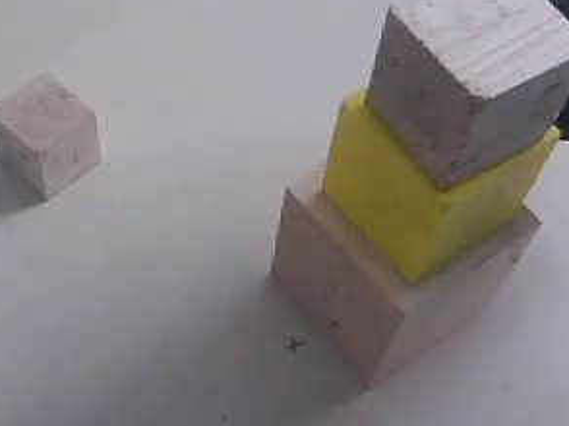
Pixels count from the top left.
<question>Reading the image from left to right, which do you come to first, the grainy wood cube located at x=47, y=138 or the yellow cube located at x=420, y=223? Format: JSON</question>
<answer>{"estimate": "the grainy wood cube"}</answer>
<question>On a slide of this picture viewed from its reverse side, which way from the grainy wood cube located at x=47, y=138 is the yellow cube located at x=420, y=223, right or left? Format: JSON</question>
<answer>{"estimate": "left"}</answer>
